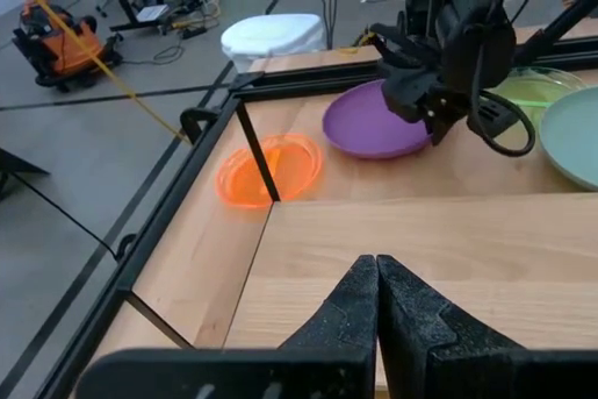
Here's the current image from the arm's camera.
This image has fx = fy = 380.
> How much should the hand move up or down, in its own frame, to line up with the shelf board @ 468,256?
10.0 cm down.
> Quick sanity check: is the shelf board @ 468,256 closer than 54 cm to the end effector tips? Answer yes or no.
Yes.
